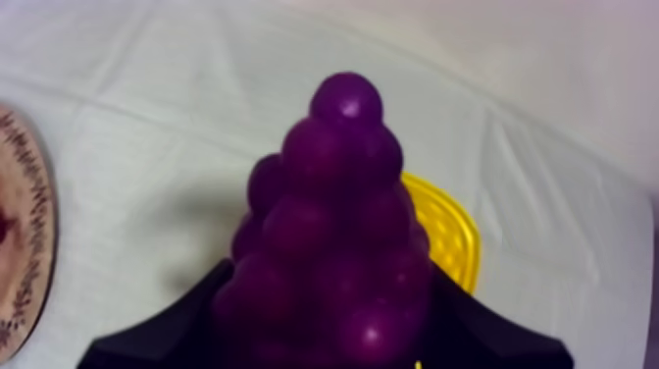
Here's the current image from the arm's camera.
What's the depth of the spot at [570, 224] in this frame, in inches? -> 17.9 inches
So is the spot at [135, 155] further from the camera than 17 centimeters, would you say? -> yes
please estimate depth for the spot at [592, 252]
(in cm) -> 45.7 centimeters
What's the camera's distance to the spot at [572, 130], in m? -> 0.474 meters
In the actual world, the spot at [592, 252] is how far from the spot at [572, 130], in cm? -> 18.0 centimeters
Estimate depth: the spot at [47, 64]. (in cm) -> 32.8 centimeters
